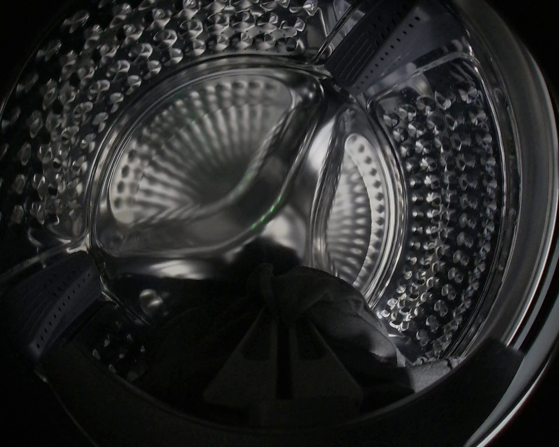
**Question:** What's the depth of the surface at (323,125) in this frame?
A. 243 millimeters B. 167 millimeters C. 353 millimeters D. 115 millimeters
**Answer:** B

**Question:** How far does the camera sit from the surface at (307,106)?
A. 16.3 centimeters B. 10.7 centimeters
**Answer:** A

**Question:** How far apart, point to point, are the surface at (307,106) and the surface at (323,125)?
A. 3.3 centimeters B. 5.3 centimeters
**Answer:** A

